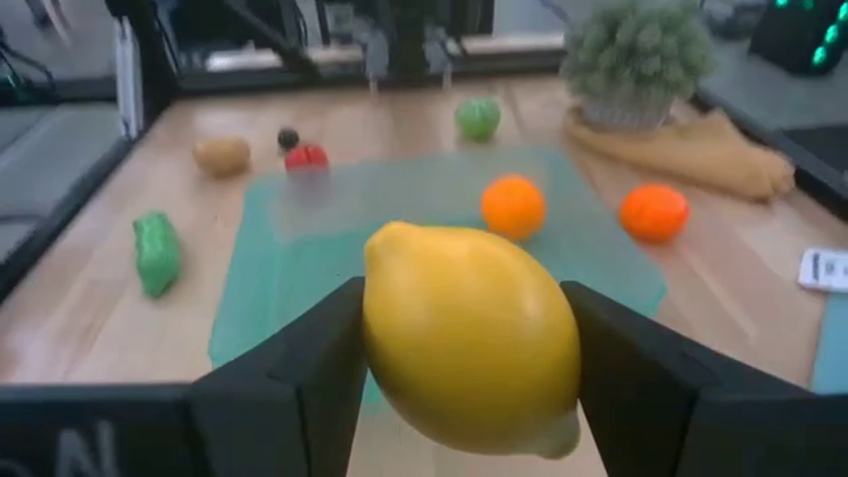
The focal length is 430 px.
(1) Distance from the end of the fingers to the lemon seen at (471,338), please.
Solution: 32 mm
